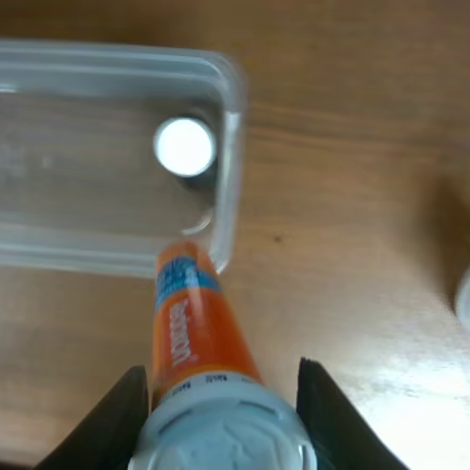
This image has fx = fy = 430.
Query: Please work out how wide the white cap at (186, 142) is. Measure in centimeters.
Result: Looks like 3.3 centimeters.
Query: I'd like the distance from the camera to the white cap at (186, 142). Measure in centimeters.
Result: That's 23.0 centimeters.
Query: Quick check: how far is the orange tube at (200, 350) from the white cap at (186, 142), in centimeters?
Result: I get 15.6 centimeters.
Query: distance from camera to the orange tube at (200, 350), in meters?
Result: It's about 0.093 meters away.
